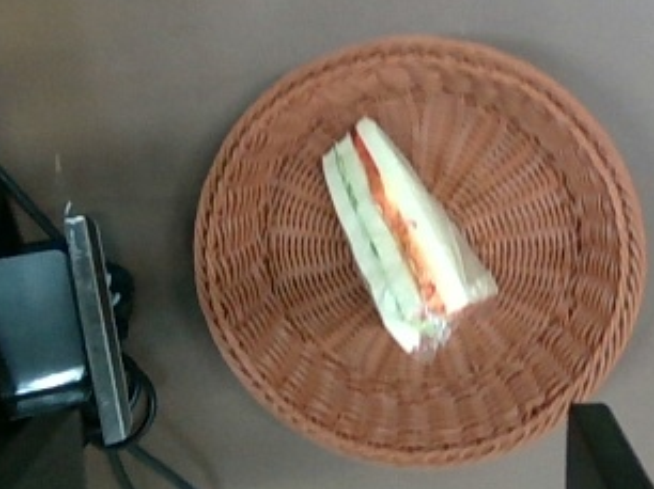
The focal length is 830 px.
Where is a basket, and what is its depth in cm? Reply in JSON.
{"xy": [505, 148], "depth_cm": 56.1}
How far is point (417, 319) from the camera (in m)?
0.466
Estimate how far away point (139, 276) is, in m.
0.602
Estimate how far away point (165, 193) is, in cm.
59.0
